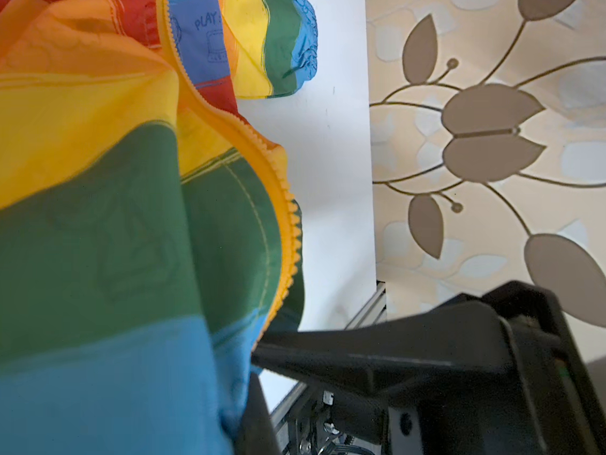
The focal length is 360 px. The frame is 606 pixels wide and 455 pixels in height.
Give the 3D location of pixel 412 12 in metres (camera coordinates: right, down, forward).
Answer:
(0.192, -0.365, 0.664)

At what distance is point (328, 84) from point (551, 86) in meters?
0.361

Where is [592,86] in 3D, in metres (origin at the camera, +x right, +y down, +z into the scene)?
(0.407, -0.196, 0.591)

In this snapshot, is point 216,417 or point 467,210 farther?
point 467,210

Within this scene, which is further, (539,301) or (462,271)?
(462,271)

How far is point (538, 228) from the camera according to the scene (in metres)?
0.648

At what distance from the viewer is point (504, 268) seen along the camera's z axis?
2.219ft

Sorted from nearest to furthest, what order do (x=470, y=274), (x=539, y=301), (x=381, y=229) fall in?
(x=539, y=301), (x=470, y=274), (x=381, y=229)

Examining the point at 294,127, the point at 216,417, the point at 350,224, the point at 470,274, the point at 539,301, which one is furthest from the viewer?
the point at 470,274

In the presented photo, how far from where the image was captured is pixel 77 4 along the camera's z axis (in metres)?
0.128

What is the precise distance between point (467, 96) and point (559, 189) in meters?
0.188

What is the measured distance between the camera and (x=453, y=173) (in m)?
0.682

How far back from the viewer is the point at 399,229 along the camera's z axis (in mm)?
735

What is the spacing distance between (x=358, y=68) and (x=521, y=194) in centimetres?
31.9

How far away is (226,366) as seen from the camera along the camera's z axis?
84mm

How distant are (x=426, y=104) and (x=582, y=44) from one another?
8.21 inches

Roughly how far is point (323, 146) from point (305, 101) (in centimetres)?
6.7

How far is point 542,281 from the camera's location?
65.9 cm

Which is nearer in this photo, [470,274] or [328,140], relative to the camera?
[328,140]

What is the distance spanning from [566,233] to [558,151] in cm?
11.7

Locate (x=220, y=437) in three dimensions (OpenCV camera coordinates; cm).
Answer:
(-1.7, 3.8, 7.2)

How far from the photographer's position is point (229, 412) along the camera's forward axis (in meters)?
0.081

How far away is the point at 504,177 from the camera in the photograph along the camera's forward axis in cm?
65.4
